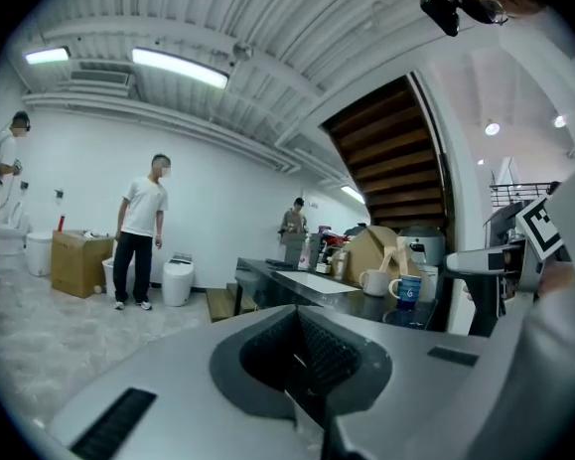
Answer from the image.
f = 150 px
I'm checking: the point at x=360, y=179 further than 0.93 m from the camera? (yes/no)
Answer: Yes.
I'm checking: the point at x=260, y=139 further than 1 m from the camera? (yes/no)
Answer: Yes.
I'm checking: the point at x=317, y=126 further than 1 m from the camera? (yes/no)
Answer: Yes.
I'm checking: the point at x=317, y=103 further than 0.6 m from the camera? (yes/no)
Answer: Yes.
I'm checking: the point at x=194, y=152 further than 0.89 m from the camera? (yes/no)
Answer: Yes.
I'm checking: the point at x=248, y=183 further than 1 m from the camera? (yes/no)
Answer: Yes.
